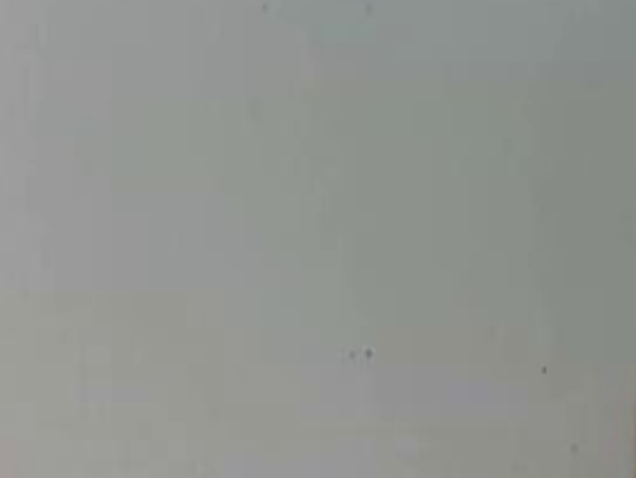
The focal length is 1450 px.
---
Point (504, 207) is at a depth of 24 cm.
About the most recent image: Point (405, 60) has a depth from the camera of 23 cm.
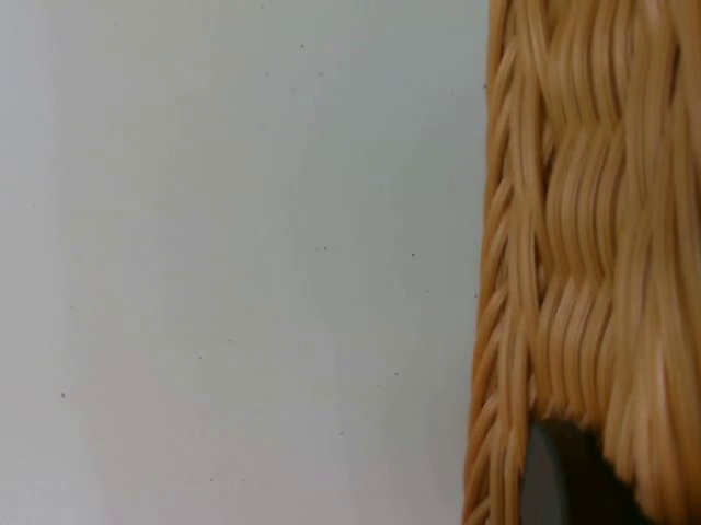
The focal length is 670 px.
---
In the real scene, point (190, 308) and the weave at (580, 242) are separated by 12 cm, point to point.
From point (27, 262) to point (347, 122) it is 10 cm.
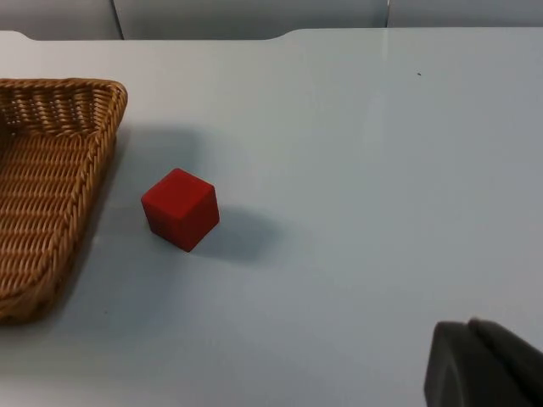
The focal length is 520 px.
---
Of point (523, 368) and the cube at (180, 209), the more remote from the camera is the cube at (180, 209).
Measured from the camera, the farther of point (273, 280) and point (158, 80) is point (158, 80).
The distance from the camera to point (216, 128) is 62 cm.
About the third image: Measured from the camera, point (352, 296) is 46 cm away.
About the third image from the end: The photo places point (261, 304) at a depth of 22 cm.
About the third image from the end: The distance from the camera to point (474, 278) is 24 cm.
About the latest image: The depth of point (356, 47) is 72 cm.
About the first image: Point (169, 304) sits 22 cm from the camera.
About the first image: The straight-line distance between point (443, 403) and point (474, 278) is 2 cm.
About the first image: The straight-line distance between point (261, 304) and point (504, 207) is 5 cm.
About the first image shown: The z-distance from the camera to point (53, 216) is 21 cm.
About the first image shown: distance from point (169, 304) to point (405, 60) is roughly 6 cm
